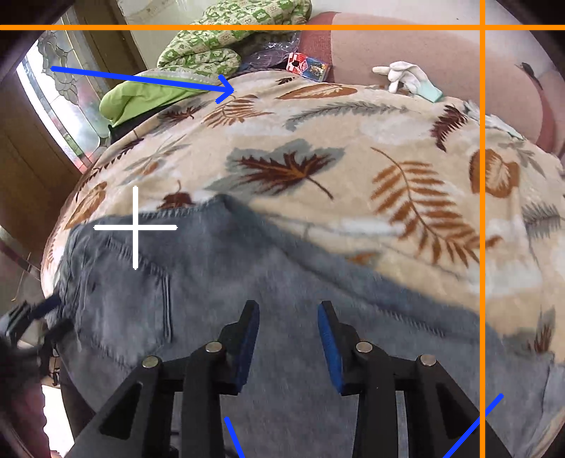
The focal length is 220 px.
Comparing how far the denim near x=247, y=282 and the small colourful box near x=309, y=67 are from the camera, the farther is the small colourful box.
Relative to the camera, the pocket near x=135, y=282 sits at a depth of 16.3 cm.
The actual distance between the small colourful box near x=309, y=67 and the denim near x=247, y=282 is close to 53.7 cm.
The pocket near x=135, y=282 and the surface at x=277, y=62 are 62.2 cm apart.
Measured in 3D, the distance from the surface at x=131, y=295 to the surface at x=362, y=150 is 30.3 cm.
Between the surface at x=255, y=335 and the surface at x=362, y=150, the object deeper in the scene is the surface at x=362, y=150.
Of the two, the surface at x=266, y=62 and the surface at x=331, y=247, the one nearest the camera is the surface at x=331, y=247.
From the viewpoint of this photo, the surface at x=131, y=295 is 15.8 cm away.
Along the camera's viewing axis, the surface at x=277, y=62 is 43.5 cm out.
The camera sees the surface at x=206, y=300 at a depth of 15.8 cm.
